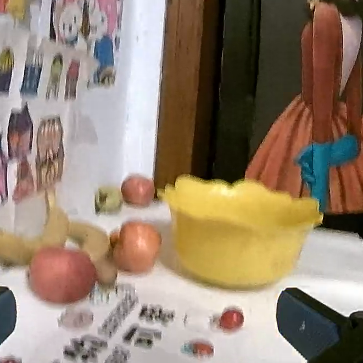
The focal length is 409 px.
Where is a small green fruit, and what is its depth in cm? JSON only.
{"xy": [108, 198], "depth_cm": 73.5}
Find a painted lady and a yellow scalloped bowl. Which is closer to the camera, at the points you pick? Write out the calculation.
Painted lady: pixel (330, 42), depth ≈ 104.5 cm
Yellow scalloped bowl: pixel (240, 237), depth ≈ 43.0 cm
Comparison: 43.0 < 104.5
Answer: yellow scalloped bowl
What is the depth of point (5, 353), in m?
0.32
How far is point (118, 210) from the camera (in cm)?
76.5
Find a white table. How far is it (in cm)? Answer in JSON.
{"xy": [335, 256], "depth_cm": 60.8}
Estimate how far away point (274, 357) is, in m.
0.35
